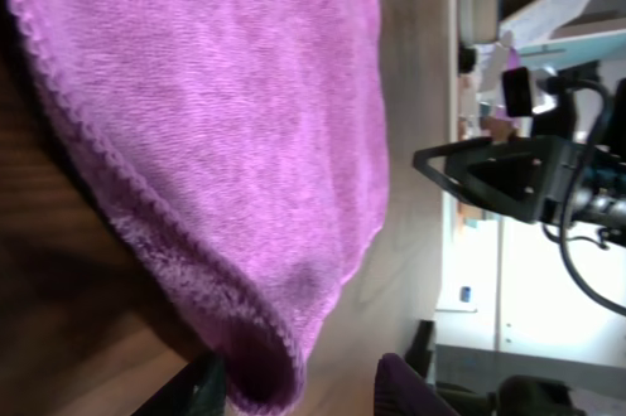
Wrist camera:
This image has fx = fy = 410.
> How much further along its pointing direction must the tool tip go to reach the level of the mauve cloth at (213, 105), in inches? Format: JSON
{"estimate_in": 2.3}
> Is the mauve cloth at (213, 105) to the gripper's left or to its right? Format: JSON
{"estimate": "left"}
